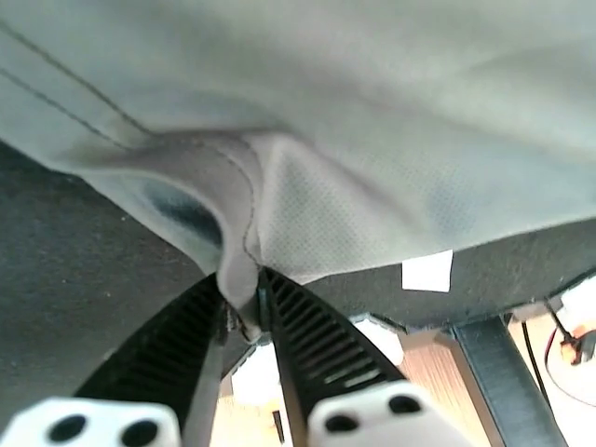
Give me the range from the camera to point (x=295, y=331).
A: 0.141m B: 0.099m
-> B
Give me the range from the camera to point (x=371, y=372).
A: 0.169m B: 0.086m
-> B
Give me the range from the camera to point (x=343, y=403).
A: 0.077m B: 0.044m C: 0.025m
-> A
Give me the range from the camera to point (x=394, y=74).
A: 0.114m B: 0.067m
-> A
